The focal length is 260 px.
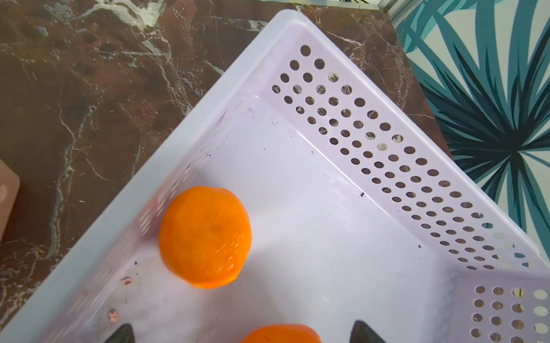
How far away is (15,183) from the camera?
13.7 centimetres

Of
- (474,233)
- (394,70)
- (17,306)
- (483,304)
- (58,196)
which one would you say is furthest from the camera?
(394,70)

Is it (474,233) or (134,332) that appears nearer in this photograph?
(134,332)

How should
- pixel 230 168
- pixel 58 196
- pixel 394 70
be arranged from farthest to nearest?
1. pixel 394 70
2. pixel 230 168
3. pixel 58 196

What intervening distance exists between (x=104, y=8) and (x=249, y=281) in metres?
0.252

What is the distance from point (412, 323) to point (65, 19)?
409 millimetres

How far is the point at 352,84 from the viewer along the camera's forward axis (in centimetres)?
21.6

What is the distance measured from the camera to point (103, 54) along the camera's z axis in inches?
7.88

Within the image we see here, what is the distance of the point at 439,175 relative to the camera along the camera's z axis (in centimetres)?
24.3

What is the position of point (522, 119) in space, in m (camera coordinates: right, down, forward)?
(0.320, -0.062, 0.388)

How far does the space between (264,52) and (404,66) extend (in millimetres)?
319

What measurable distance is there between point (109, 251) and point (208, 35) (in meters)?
0.227

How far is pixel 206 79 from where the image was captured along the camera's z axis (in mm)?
241

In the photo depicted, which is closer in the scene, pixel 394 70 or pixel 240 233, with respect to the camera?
pixel 240 233

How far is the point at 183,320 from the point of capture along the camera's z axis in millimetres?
168

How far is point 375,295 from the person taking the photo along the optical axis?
0.842 feet

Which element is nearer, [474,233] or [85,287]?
[85,287]

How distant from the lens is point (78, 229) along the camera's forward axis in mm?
154

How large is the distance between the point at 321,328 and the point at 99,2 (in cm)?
32.7

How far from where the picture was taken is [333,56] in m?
0.207

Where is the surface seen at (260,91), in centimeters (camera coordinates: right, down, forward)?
(-1.6, -7.1, 25.1)

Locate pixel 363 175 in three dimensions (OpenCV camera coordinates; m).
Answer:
(0.088, 0.005, 0.277)

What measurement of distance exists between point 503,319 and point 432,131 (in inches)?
8.92
